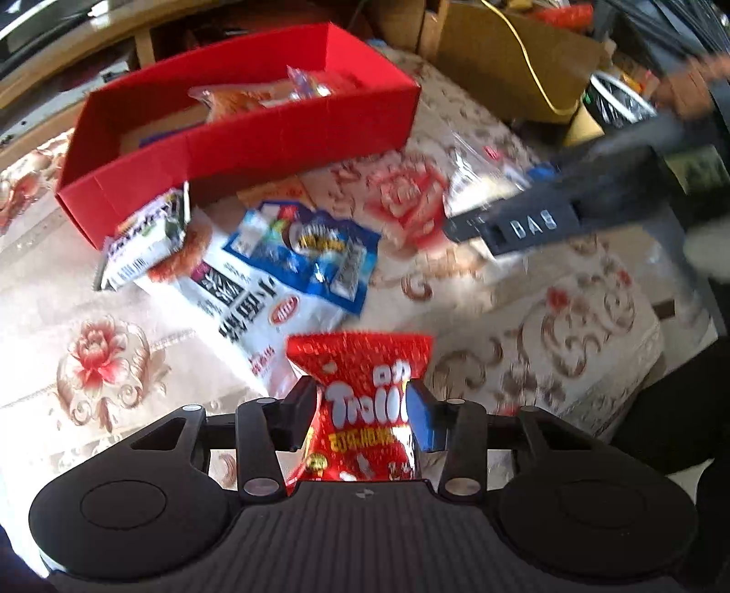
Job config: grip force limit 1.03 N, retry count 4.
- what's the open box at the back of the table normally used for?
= It's for holding and storing small items.
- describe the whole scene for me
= A gripper camera looks down at a table with a floral cloth, where several snack packets lie near an open red box with more packets inside. A red Trolli bag sits between the black gripper's fingers. Another dark robot arm reaches in from the right, and there's a cardboard box and other clutter in the background.
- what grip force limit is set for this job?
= 1.03 N
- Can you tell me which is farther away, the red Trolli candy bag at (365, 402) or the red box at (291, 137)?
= red box
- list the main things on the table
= open red box, several snack packets, floral tablecloth
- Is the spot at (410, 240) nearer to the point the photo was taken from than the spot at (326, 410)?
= Nope.
